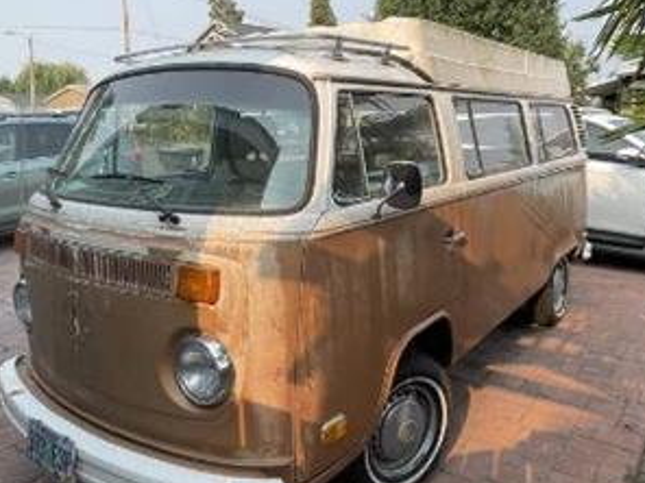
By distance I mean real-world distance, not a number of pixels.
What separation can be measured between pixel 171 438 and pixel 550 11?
19.1 m

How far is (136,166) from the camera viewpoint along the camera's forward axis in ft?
9.06

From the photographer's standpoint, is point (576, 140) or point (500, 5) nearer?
point (576, 140)

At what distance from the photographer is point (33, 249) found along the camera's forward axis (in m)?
2.74

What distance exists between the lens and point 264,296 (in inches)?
82.7

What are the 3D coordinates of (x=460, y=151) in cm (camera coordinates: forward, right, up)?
(324, 76, 50)

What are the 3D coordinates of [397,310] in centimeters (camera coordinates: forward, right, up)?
(268, 33, -29)

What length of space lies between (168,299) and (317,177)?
0.70 m

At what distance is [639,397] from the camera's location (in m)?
4.15

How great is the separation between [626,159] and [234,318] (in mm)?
6301

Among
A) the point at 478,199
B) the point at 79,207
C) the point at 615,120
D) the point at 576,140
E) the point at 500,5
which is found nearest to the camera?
the point at 79,207

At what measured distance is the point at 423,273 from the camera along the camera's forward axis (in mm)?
2858

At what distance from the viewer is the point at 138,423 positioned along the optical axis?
2410mm

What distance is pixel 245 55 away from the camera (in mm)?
2549

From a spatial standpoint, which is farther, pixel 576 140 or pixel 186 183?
pixel 576 140

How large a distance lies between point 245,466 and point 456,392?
7.54 feet

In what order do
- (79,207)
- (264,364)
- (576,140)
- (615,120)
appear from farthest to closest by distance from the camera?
(615,120) → (576,140) → (79,207) → (264,364)

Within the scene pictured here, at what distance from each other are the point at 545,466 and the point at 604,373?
145 centimetres

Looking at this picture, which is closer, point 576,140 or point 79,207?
point 79,207

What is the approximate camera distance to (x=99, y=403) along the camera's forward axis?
2.52m

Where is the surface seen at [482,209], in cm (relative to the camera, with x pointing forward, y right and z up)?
(341, 91, 19)

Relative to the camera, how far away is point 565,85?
548 centimetres

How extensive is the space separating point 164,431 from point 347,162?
4.14 ft
